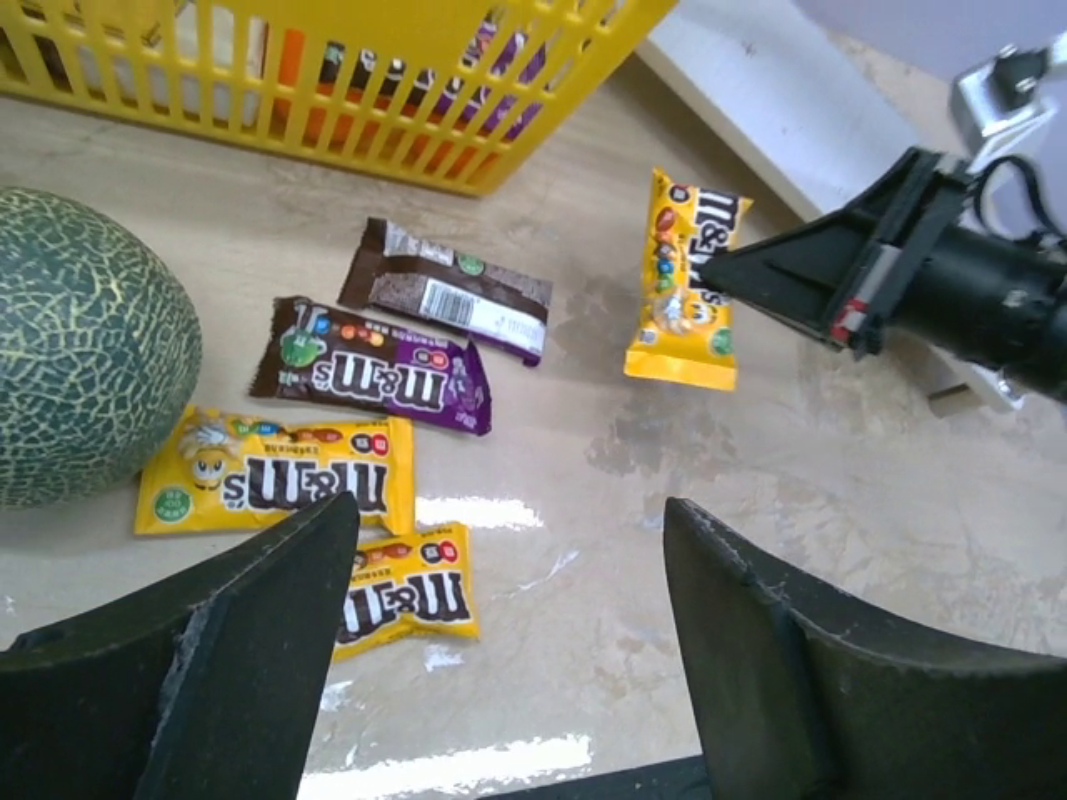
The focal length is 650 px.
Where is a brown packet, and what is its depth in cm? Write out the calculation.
Position in the image: (409, 275)
Edges: (354, 259), (546, 321)
Span in the image = √((546 − 354)² + (321 − 259)²) = 202 px
Physical span ≈ 12.3 cm
Distance from the camera = focal length × physical span ÷ span in the image = 650 × 12.3 ÷ 202 = 39.6 cm
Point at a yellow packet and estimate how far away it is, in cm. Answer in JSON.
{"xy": [684, 342], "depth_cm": 35.4}
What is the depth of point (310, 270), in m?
0.38
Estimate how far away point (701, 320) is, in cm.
35.8
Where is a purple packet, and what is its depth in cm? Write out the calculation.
Position in the image: (330, 357)
Edges: (267, 345), (487, 382)
Span in the image = √((487 − 267)² + (382 − 345)²) = 223 px
Physical span ≈ 12.2 cm
Distance from the camera = focal length × physical span ÷ span in the image = 650 × 12.2 ÷ 223 = 35.6 cm
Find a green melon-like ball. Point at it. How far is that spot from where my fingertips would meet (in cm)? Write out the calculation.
Where the fingertips would meet: pixel (508, 512), depth ≈ 14.8 cm
Green melon-like ball: pixel (97, 320), depth ≈ 21.6 cm
Forward = object depth − fingertip depth = 21.6 − 14.8 = 6.8 cm
Right of the fingertips ≈ -14.2 cm
Down from the fingertips ≈ -5.3 cm
Straight-line distance = √(forward² + right² + down²) = √(6.8² + (-14.2)² + (-5.3)²) = 16.6 cm
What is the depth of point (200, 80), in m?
0.32
